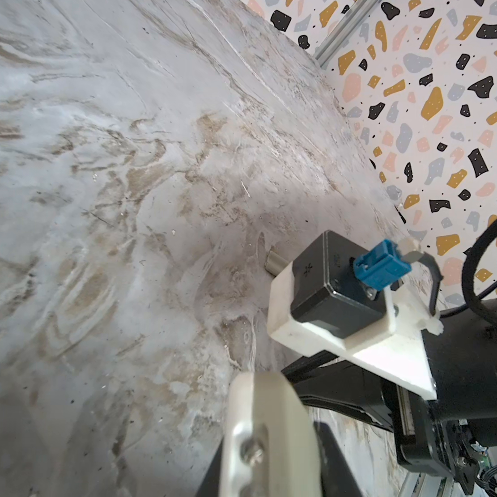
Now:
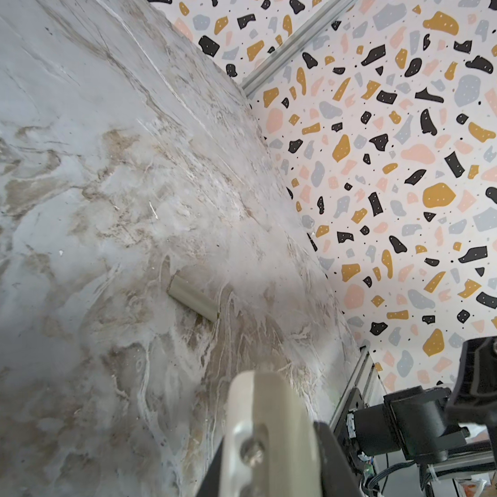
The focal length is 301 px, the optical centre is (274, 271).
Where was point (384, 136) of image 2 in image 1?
[488, 79]
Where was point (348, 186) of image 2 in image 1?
[442, 146]
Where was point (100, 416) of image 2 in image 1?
[219, 383]
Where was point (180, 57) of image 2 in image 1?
[256, 37]
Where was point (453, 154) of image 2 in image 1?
out of view
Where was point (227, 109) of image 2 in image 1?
[303, 82]
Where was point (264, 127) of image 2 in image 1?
[340, 97]
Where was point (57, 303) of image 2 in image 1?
[175, 278]
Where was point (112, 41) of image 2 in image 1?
[196, 31]
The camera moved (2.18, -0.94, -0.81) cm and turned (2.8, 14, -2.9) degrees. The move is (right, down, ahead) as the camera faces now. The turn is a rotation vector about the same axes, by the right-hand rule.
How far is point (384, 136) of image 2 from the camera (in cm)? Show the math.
Same point in image 1: (488, 79)
Lens distortion: small, but non-square pixels can throw off triangulation
Estimated depth ≈ 73.1 cm
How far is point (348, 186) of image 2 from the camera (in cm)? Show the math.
Same point in image 1: (442, 146)
Lens distortion: small, but non-square pixels can throw off triangulation
Estimated depth ≈ 77.0 cm
